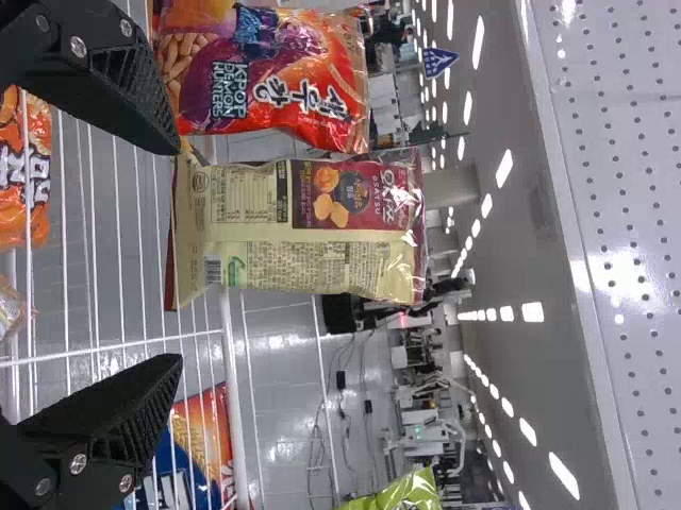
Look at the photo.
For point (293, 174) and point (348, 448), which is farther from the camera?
point (348, 448)
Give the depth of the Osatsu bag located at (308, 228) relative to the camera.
363 millimetres
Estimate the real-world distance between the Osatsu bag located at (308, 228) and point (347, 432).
4234 millimetres
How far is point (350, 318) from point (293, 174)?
3794 millimetres
